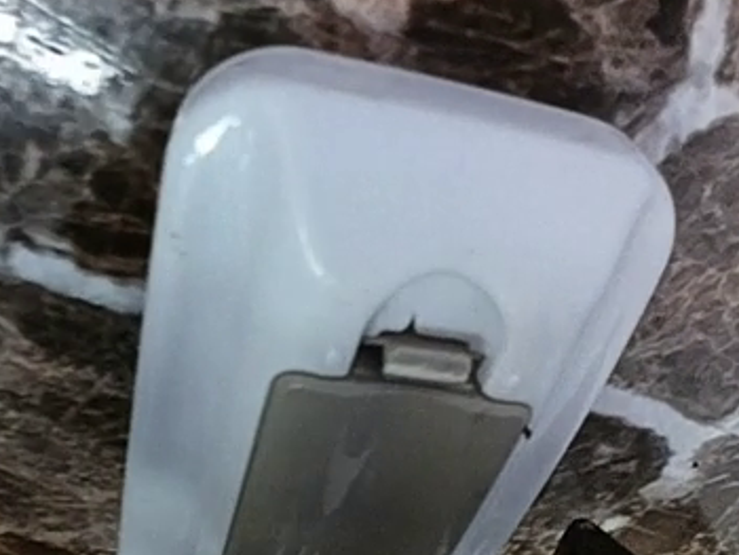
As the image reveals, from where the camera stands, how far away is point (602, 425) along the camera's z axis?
100 mm

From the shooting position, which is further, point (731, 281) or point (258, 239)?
point (731, 281)

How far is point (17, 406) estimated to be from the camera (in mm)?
88

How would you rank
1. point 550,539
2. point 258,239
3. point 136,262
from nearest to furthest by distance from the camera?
point 258,239
point 136,262
point 550,539

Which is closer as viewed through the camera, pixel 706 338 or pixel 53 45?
pixel 53 45

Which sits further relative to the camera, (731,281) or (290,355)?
(731,281)

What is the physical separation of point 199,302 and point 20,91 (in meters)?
0.031

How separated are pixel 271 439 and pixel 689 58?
0.194 feet

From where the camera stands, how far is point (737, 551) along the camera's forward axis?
12.6 centimetres

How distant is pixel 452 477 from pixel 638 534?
2.64 inches

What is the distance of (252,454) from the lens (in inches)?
2.58

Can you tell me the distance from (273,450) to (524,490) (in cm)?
2.9

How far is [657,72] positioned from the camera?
73 millimetres

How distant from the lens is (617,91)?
0.242ft

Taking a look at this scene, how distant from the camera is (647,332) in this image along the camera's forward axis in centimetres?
9.2

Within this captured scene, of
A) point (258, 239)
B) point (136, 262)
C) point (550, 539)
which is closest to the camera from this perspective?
point (258, 239)

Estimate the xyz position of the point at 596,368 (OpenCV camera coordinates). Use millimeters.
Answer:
(22, 9, 68)

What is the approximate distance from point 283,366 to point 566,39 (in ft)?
0.141

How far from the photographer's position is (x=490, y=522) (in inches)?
3.00

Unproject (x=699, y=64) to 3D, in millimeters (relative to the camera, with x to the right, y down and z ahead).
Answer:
(38, -22, 73)

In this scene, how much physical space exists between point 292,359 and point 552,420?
2.7 centimetres

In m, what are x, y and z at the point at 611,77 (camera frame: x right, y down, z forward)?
(0.026, -0.021, 0.073)

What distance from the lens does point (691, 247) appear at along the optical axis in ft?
0.281
